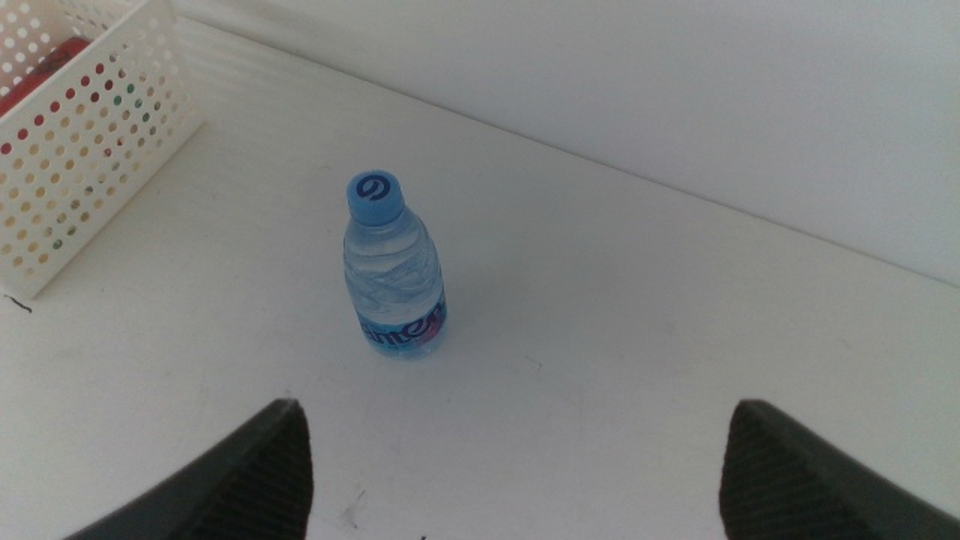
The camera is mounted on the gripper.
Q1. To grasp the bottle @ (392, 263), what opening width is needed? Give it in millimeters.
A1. Close to 61 mm.

